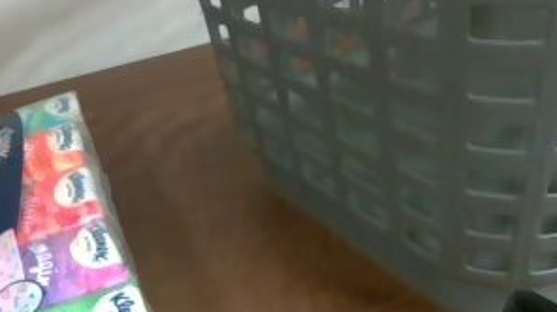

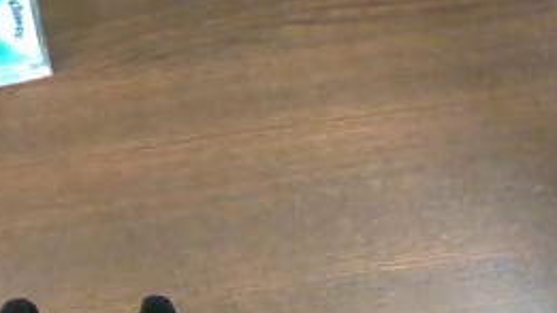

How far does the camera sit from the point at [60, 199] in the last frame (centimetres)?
46.3cm
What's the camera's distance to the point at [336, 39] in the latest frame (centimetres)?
51.0cm
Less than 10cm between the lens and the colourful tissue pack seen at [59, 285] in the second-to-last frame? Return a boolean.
false
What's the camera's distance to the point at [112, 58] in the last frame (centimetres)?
48.3cm
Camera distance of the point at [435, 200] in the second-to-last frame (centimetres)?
26.8cm
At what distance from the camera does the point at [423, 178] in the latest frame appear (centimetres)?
50.4cm
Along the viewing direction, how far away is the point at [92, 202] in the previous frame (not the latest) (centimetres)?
32.7cm
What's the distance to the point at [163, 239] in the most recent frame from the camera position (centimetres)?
47.0cm
